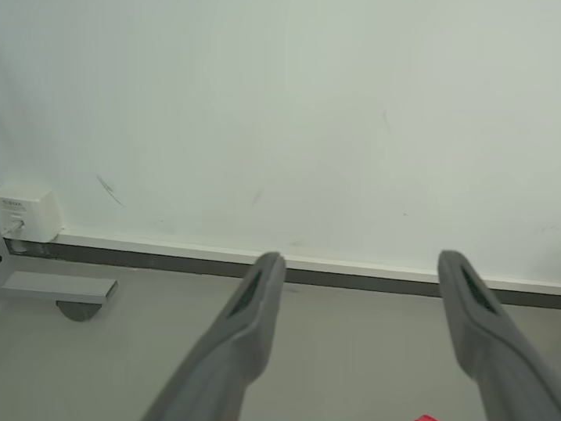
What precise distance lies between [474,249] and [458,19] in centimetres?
43.0

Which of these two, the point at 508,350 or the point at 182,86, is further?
the point at 182,86

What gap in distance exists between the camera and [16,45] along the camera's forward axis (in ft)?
2.133

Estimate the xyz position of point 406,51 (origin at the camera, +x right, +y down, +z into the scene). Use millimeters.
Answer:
(190, -242, 564)

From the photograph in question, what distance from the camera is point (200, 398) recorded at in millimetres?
71

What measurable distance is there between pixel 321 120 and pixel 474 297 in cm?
58.5

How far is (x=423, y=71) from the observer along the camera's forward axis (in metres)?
0.575

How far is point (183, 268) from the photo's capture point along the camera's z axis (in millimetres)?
834

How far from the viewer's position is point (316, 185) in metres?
0.703

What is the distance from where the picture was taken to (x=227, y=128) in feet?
2.204

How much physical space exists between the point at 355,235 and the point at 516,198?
0.317 meters

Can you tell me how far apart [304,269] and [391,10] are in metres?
0.497

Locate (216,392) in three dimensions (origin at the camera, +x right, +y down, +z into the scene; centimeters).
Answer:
(-1.2, 3.4, 7.3)

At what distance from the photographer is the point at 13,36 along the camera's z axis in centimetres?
64.4

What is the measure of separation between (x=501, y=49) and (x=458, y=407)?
1.903 ft

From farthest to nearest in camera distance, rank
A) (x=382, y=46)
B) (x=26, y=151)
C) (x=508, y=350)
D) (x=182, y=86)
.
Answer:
(x=26, y=151) > (x=182, y=86) > (x=382, y=46) > (x=508, y=350)

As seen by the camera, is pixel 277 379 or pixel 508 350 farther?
pixel 277 379

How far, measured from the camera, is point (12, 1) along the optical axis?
61.6cm

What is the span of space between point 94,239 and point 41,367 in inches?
10.10

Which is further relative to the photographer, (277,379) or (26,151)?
(26,151)

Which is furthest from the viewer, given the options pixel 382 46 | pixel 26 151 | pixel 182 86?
pixel 26 151

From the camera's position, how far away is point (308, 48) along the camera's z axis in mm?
586

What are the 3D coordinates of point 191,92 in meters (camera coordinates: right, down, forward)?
(-0.136, -0.186, 0.649)
